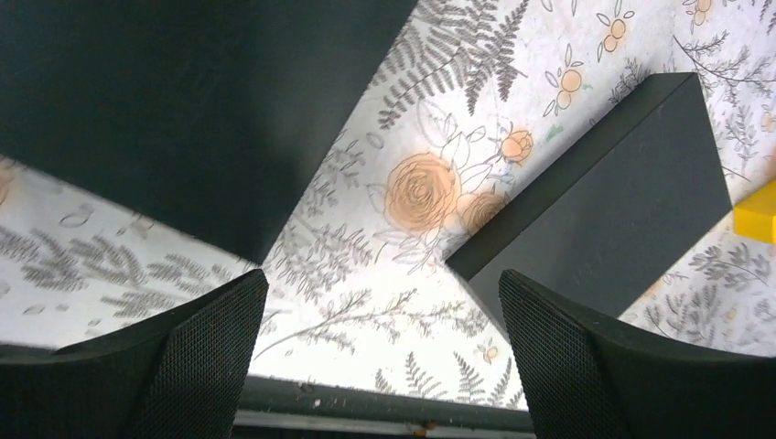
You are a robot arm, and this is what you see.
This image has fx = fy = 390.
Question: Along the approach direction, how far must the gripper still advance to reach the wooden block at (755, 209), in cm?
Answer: 9.9

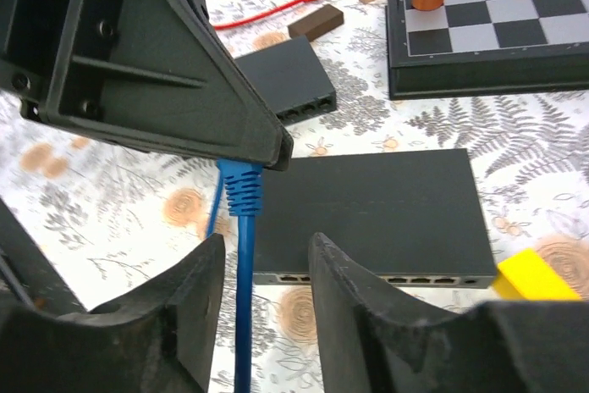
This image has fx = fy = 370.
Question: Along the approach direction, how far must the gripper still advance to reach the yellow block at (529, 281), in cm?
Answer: 1.6

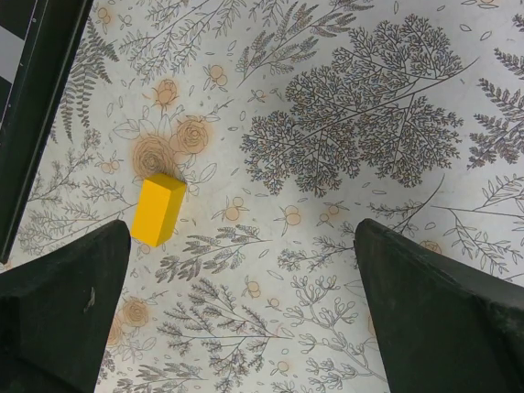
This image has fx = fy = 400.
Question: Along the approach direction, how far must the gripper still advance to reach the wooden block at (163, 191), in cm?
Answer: 9.9

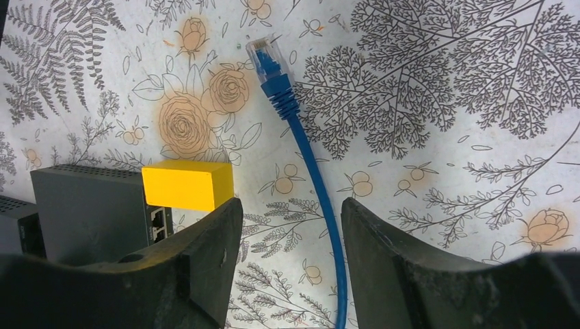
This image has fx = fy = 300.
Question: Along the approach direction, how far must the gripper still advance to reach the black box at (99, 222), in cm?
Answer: 1.9

